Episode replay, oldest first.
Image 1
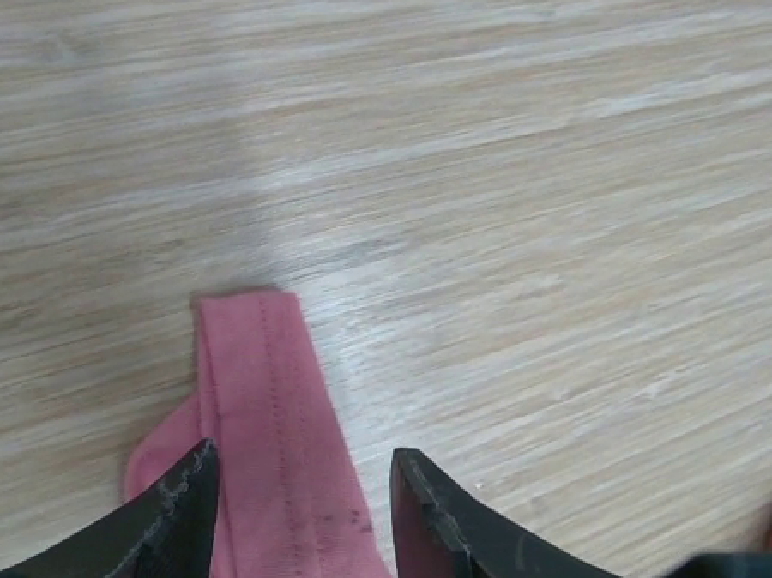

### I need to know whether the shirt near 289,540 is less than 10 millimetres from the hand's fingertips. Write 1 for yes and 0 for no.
0

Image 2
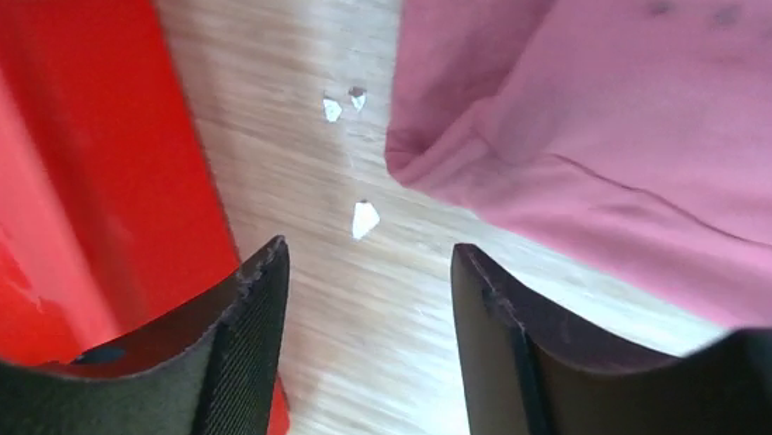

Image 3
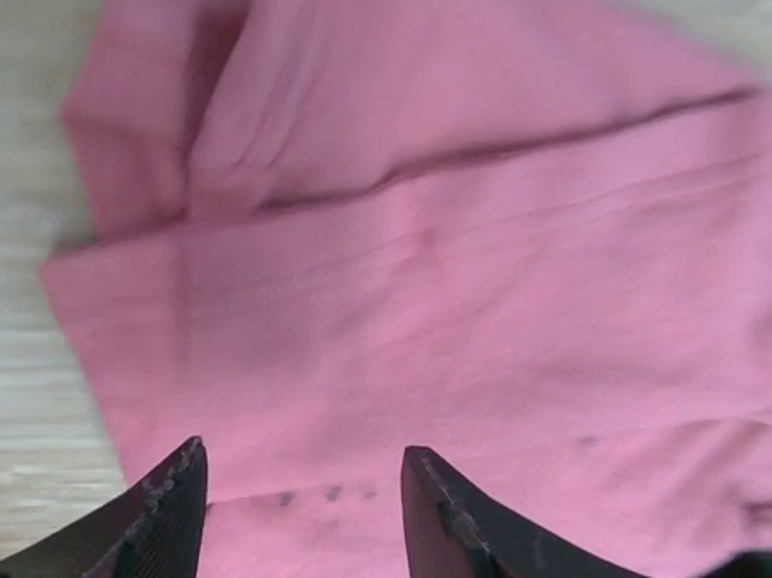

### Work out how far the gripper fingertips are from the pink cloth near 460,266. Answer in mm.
77 millimetres, roughly.

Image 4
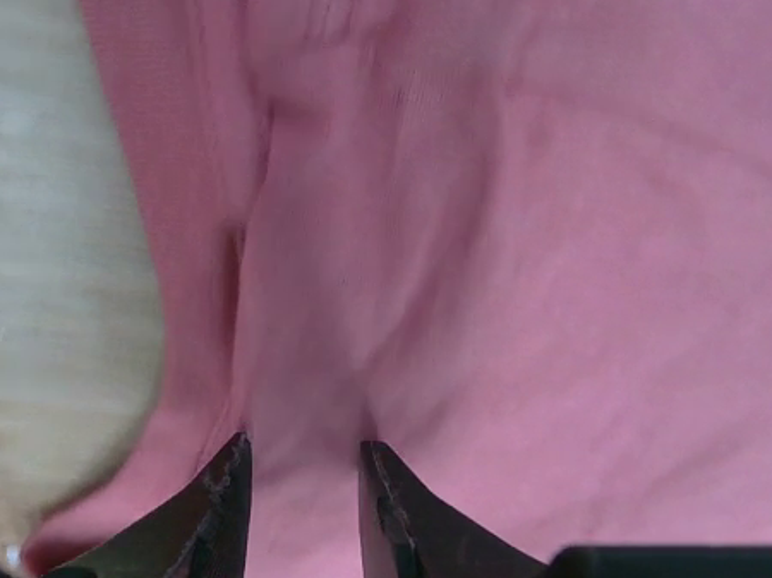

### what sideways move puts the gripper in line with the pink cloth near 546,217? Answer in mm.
Roughly 46 millimetres right for the pink cloth near 546,217.

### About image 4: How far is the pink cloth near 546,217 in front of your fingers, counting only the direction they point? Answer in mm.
24 millimetres.

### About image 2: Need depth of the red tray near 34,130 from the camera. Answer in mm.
126 millimetres or so.

